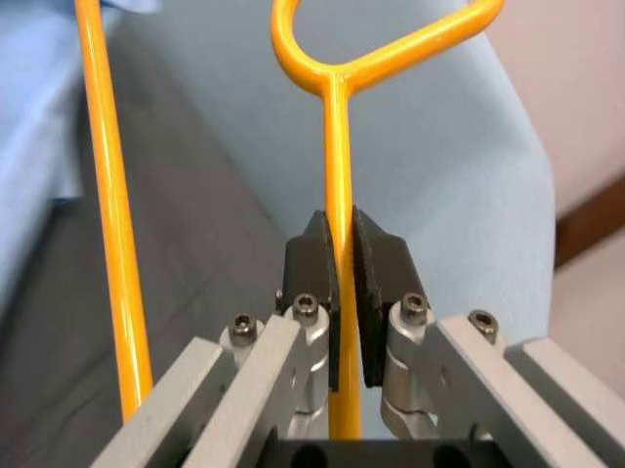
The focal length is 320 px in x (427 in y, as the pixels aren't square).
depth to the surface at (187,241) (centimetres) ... 37.2
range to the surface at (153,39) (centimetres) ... 54.7
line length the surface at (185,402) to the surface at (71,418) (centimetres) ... 22.1
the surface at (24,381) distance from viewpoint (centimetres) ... 21.1
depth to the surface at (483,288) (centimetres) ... 32.1
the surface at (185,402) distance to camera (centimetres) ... 6.4
